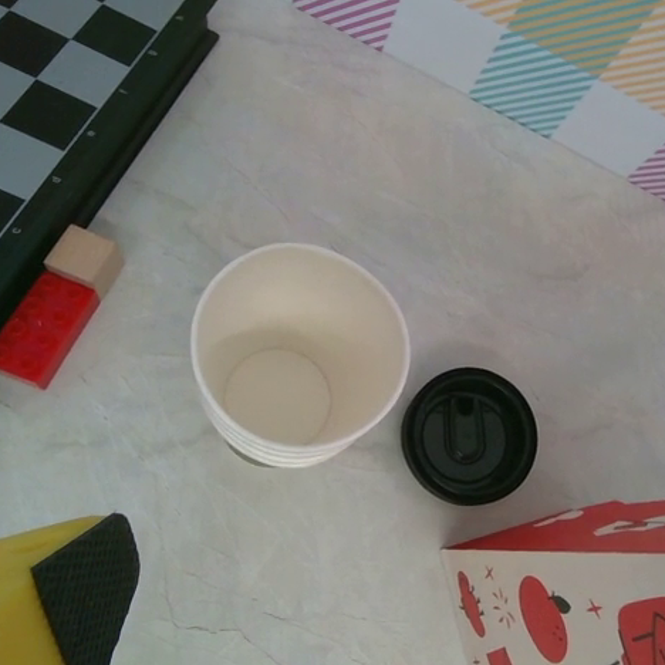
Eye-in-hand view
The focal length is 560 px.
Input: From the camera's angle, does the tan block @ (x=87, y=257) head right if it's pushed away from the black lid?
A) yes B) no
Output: B
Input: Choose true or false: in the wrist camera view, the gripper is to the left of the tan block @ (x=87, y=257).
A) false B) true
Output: A
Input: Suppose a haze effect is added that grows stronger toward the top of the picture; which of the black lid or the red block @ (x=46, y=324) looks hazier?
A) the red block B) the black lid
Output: A
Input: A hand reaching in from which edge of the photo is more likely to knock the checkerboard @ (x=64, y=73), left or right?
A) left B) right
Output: A
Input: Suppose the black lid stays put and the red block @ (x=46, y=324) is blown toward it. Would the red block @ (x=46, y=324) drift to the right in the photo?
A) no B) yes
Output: B
